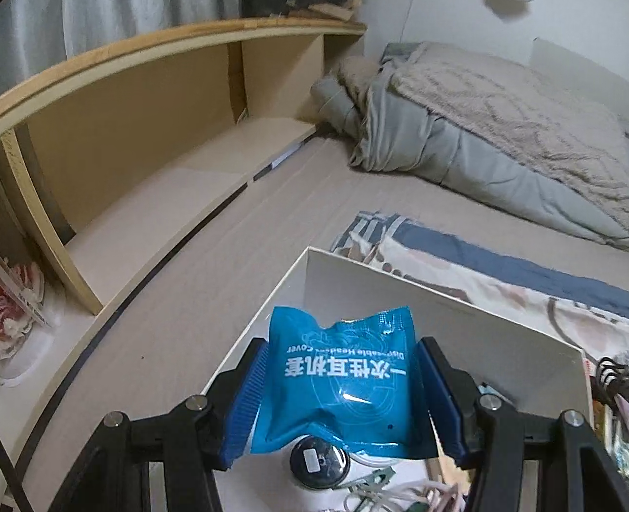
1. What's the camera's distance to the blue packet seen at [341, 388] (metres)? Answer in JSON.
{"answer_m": 0.093}
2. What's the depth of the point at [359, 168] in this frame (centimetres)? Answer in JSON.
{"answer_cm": 62.0}
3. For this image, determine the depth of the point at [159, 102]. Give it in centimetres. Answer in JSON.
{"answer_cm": 53.6}
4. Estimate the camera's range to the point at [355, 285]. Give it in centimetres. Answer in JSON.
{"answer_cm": 23.8}
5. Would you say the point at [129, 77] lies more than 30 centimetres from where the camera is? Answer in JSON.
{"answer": true}
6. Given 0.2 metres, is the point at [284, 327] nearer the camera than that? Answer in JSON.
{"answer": true}
